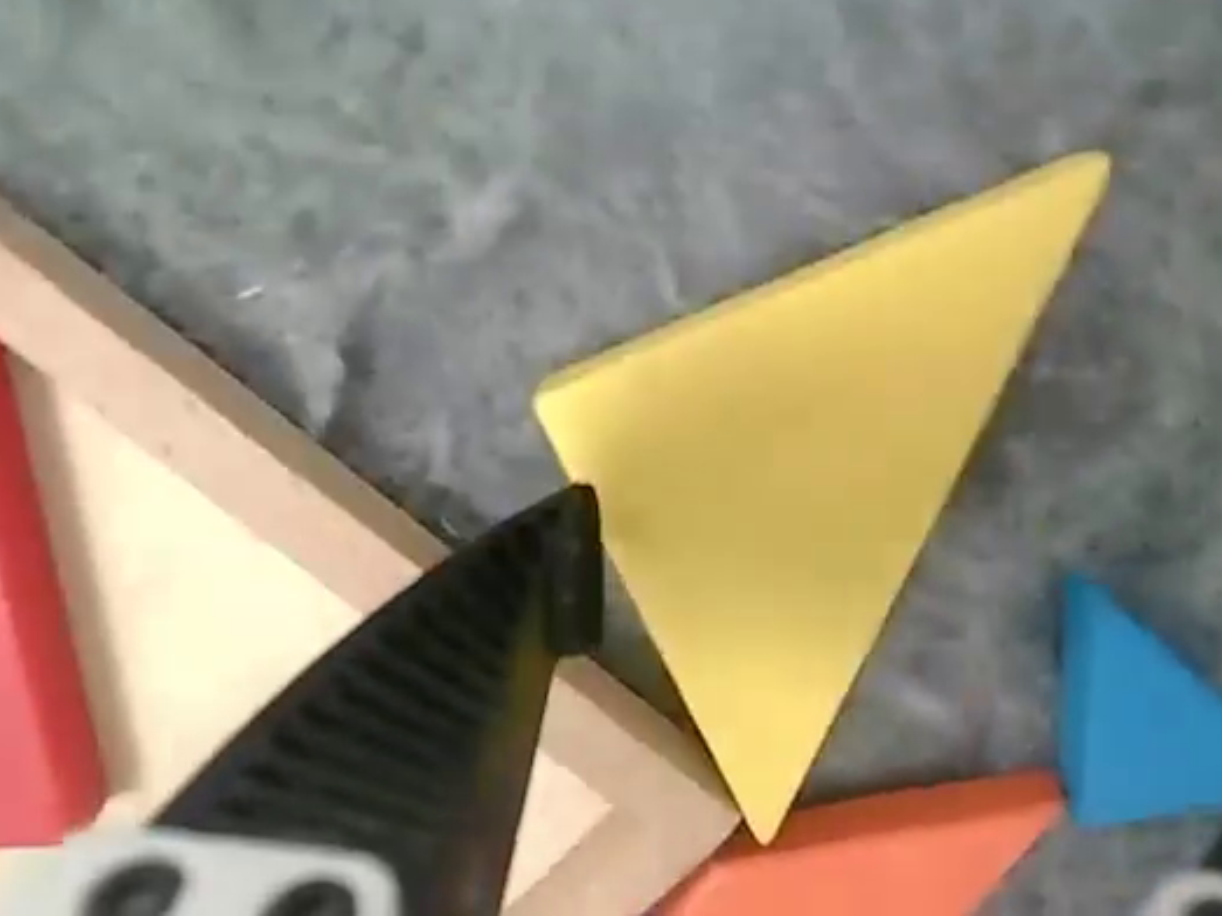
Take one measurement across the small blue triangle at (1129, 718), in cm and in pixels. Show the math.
Real size ≈ 2.4 cm
Opposite edges: (1065, 790), (1181, 661)
Size in pixels = √((1181 − 1065)² + (790 − 661)²) = 173 px
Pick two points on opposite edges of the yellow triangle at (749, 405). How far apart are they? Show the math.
Real size ≈ 4.4 cm
Opposite edges: (624, 341), (942, 503)
Size in pixels = √((942 − 624)² + (503 − 341)²) = 357 px
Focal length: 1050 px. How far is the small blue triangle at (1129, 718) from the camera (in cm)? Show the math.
Depth = focal length × real size ÷ size in pixels = 1050 × 2.4 ÷ 173 = 14.6 cm
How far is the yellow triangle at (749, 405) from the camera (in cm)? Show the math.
Depth = focal length × real size ÷ size in pixels = 1050 × 4.4 ÷ 357 = 12.9 cm
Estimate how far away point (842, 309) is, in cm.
12.3
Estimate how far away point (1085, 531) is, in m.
0.14
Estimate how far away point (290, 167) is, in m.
0.12
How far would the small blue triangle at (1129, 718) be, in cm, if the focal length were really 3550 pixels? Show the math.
Depth = focal length × real size ÷ size in pixels = 3550 × 2.4 ÷ 173 = 49.2 cm
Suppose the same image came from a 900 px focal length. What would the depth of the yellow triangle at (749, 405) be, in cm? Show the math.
Depth = focal length × real size ÷ size in pixels = 900 × 4.4 ÷ 357 = 11.1 cm
